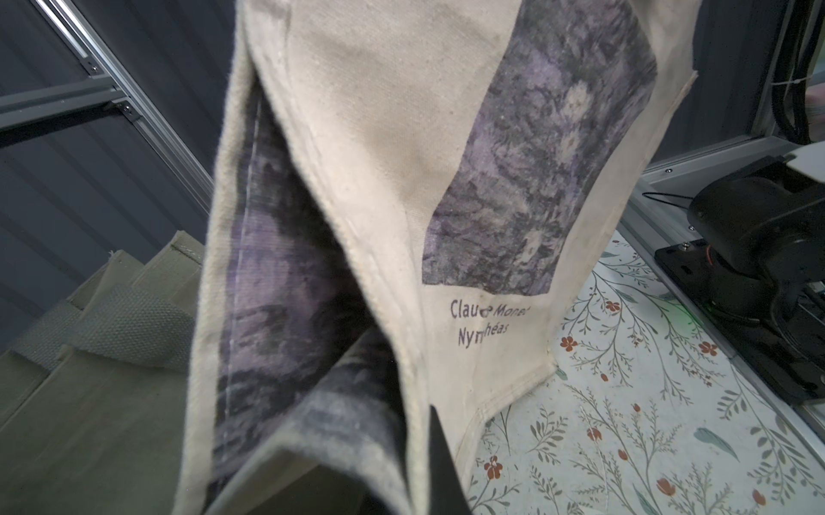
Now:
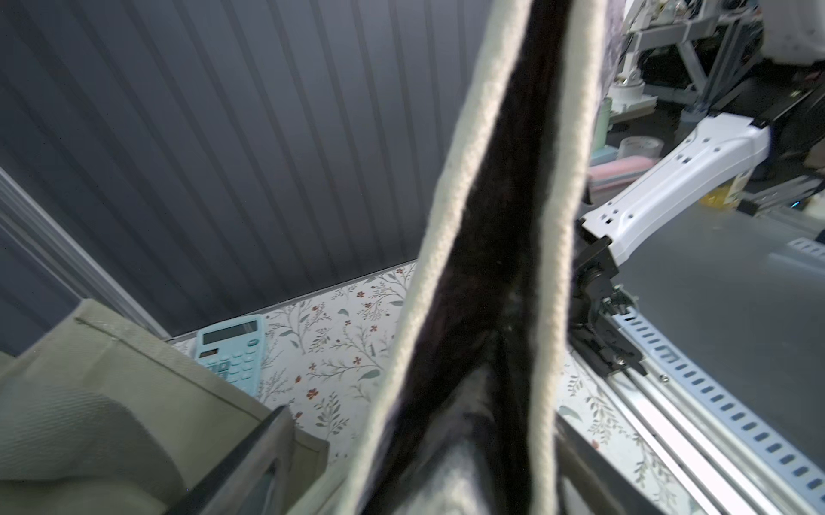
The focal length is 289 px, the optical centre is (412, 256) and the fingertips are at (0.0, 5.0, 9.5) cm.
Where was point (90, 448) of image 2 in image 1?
[173, 349]
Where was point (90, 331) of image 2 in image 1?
[182, 256]
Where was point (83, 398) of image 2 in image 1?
[163, 307]
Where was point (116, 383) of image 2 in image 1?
[201, 302]
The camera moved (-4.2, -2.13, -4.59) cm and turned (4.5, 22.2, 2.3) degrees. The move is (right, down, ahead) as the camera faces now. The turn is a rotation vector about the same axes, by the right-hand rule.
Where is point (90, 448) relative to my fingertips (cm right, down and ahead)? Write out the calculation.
Same point in image 1: (173, 349)
Lens distortion: small
Corrected for the turn = (173, 349) rotated by (-4.5, -22.2, -2.3) degrees = (-141, 465)
Disparity in x = -141 - 90 = -231 px
Pixels from centre = -141 - 412 = -553 px
Depth = (focal length * move right - pixels from centre * move ahead) / disparity = (289 * (-4.2) - (-553) * (-4.59)) / (-231) = (-1213.8 - 2538.27) / (-231) = -3752.07 / (-231) = 16.2 cm
Right of the camera: about -18.1 cm
Down from the camera: about 10.1 cm
From the fingertips = (right, down, depth) - fingertips = (-18.1, 10.1, 16.2) - (0.0, 5.0, 9.5) = (-18.1, 5.1, 6.7) cm
Between the fingers? no
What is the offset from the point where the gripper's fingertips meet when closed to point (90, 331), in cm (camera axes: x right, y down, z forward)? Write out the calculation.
Same point in image 1: (182, 256)
Lens distortion: small
Corrected for the turn = (182, 256) rotated by (-4.5, -22.2, -2.3) degrees = (-105, 304)
Disparity in x = -105 - 90 = -195 px
Pixels from centre = -105 - 412 = -517 px
Depth = (focal length * move right - pixels from centre * move ahead) / disparity = (289 * (-4.2) - (-517) * (-4.59)) / (-195) = (-1213.8 - 2373.03) / (-195) = -3586.83 / (-195) = 18.4 cm
Right of the camera: about -20.6 cm
Down from the camera: about 4.4 cm
From the fingertips = (right, down, depth) - fingertips = (-20.6, 4.4, 18.4) - (0.0, 5.0, 9.5) = (-20.6, -0.6, 8.9) cm
Between the fingers? no
